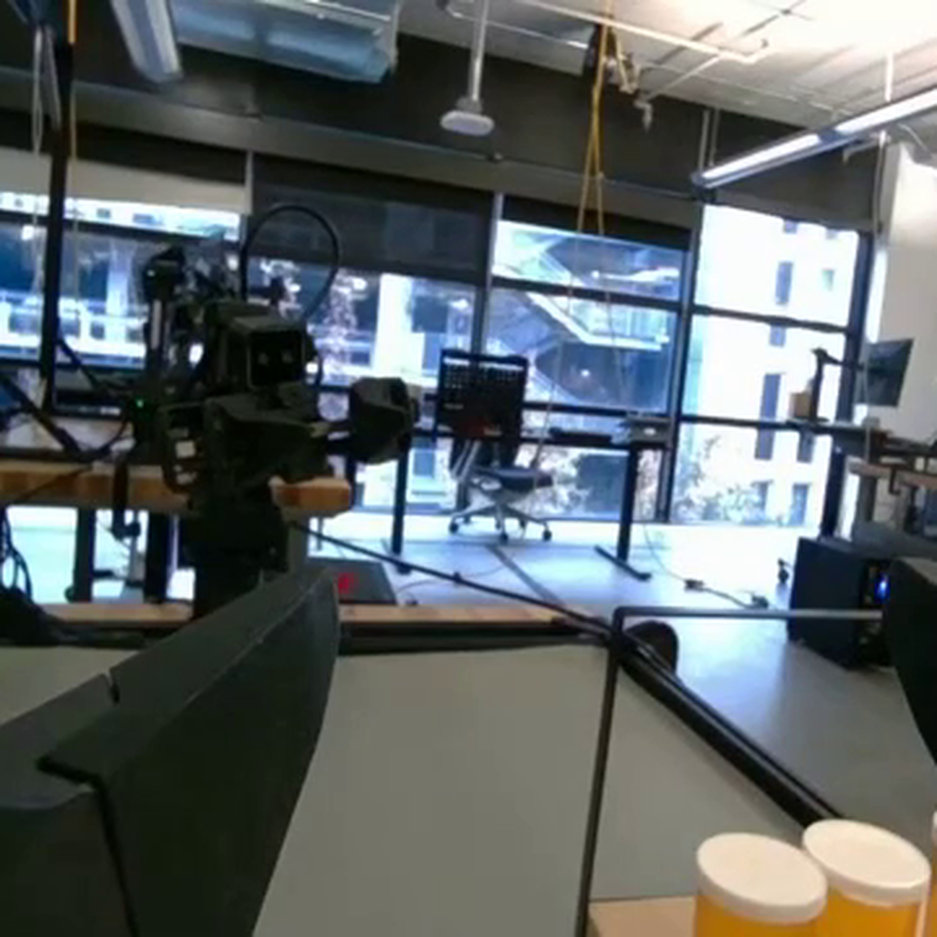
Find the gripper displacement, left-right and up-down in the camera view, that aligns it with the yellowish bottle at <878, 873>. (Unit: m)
Right 0.106 m; down 0.187 m.
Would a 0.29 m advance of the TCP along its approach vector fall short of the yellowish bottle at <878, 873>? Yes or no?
No.
